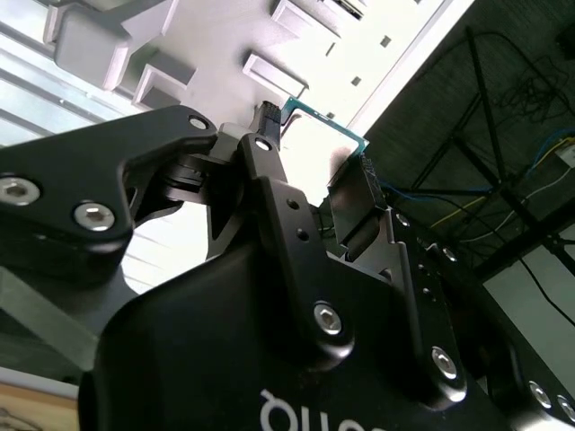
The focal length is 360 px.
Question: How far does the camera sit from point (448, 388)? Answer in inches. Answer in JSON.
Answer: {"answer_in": 2.8}

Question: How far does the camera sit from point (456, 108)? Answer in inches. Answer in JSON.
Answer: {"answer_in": 47.6}

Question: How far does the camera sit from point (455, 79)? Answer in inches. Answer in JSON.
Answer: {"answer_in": 45.3}

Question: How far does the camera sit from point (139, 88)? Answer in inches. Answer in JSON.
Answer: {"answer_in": 10.9}

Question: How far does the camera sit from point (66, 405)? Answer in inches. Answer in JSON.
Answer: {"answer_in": 37.0}

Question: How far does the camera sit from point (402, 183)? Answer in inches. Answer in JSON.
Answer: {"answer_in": 54.5}

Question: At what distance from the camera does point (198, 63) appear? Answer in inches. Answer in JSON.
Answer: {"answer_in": 11.9}

